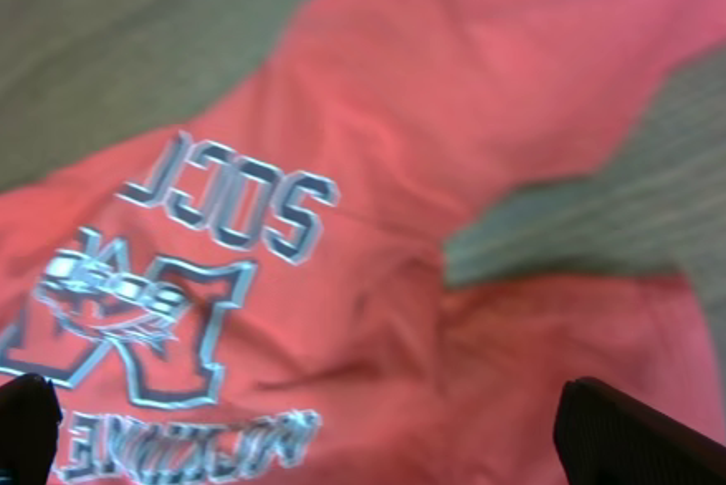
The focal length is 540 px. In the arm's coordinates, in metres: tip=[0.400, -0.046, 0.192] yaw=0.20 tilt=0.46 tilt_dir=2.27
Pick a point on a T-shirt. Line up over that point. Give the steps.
T-shirt: at (202, 277)
Going straight down, the gripper lands at: (393, 262)
Offset right in the image ≈ -0.111 m
Offset up in the image ≈ -0.013 m
Image right, in the arm's axes = (cos(yaw), sin(yaw)) = (cos(0.20), sin(0.20)) = (0.980, 0.199)
Image up, in the arm's axes = (-sin(yaw), cos(yaw)) = (-0.199, 0.980)
Move = offset right * image right + offset up * image up = -0.111 * (0.980, 0.199) + (-0.013) * (-0.199, 0.980) = (-0.106, -0.035) m
Target = tip + move = (0.400, -0.046) + (-0.106, -0.035) = (0.294, -0.081) m
Length of the move = sqrt((-0.106)^2 + (-0.035)^2) = 0.112 m
Lined up before moving (within 0.02 m)? 0.112 >= 0.02, so no
